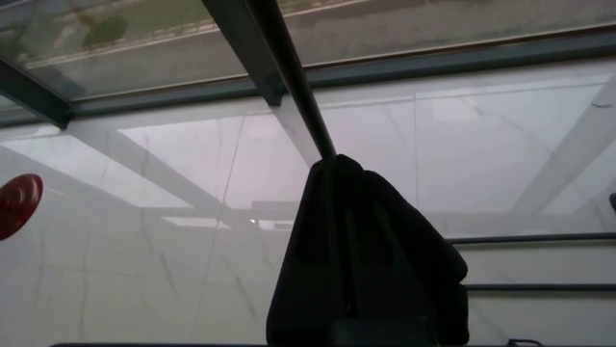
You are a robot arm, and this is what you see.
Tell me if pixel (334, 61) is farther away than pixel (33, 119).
No
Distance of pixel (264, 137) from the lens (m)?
1.41 metres
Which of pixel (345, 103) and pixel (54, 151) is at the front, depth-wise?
Pixel (345, 103)
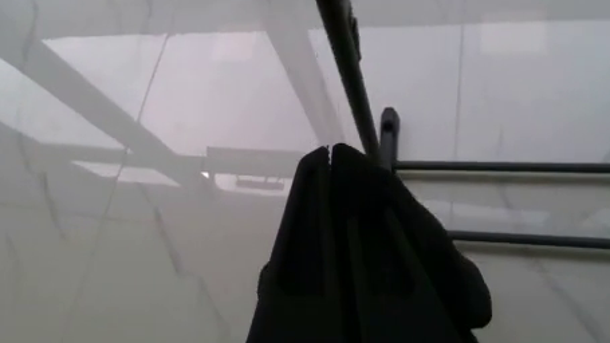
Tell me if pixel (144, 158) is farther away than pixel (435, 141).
Yes
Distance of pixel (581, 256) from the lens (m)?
0.78 metres
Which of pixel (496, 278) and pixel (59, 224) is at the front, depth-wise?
Pixel (496, 278)
